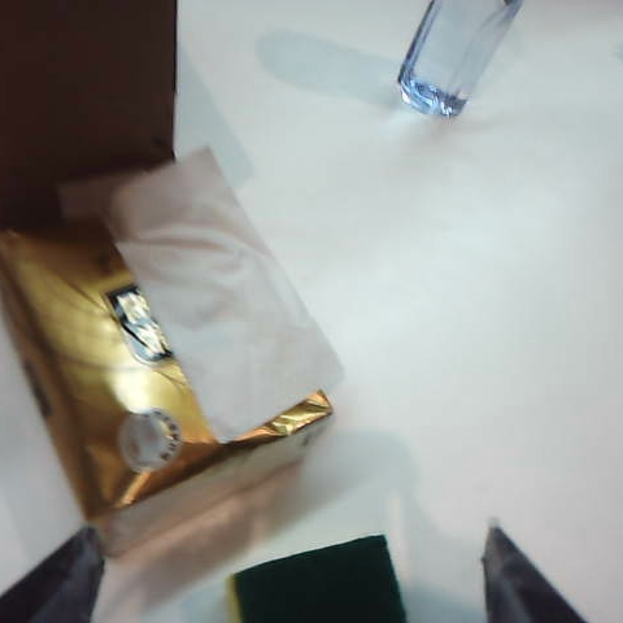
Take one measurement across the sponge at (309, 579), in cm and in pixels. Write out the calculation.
Actual span ≈ 7.1 cm
Endpoints: (229, 579), (396, 579)
Span in the image = 396 − 229 = 167 px
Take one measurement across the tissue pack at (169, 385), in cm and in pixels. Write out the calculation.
Actual span ≈ 13.6 cm
Endpoints: (86, 222), (225, 495)
Span in the image = √((225 − 86)² + (495 − 222)²) = 306 px
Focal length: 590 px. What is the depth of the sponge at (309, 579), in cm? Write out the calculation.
Distance from the camera = focal length × actual span ÷ span in the image = 590 × 7.1 ÷ 167 = 25.1 cm
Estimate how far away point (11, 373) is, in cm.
28.1
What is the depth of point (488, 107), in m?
0.513
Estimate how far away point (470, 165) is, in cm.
46.4
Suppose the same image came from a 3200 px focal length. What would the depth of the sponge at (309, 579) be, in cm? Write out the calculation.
Distance from the camera = focal length × actual span ÷ span in the image = 3200 × 7.1 ÷ 167 = 136.0 cm
